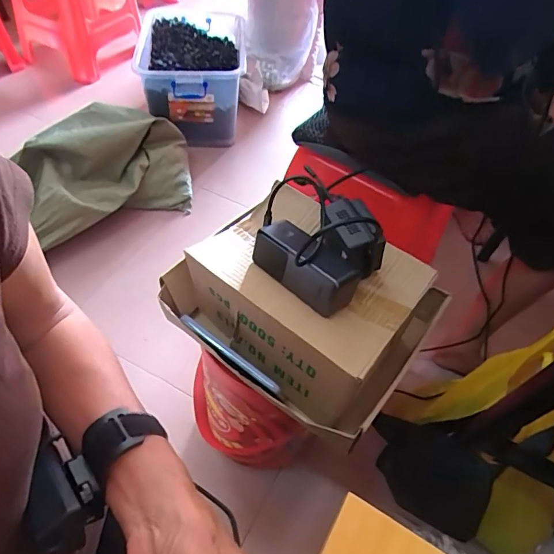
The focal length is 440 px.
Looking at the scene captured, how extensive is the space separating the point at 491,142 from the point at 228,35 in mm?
1046

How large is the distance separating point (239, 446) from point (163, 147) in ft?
2.646

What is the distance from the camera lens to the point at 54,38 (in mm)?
1428

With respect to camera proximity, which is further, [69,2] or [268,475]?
[69,2]

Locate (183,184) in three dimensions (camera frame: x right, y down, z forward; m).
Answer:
(-0.262, -0.260, 1.229)

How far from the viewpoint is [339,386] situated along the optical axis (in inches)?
19.47

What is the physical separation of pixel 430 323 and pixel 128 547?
0.546m

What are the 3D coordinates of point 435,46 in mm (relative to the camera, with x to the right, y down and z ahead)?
(193, -282, 545)

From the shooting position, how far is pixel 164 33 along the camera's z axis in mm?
1363

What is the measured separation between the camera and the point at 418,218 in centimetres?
73.4

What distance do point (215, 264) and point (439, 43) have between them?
1.245ft

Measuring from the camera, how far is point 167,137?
3.809ft

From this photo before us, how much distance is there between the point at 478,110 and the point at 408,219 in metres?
0.195

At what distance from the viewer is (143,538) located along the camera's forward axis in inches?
10.14

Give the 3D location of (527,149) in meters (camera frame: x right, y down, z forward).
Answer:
(0.352, -0.180, 0.630)

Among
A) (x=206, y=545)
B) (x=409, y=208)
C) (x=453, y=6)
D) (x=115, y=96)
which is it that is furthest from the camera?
(x=115, y=96)

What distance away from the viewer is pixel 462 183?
2.215 feet

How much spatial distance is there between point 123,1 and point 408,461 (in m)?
1.724

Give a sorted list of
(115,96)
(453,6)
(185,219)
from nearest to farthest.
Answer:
(453,6)
(185,219)
(115,96)

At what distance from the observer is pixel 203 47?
1.357 meters

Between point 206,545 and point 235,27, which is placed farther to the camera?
point 235,27

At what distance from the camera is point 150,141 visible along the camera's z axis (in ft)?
3.733

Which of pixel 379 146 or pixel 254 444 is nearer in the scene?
pixel 379 146
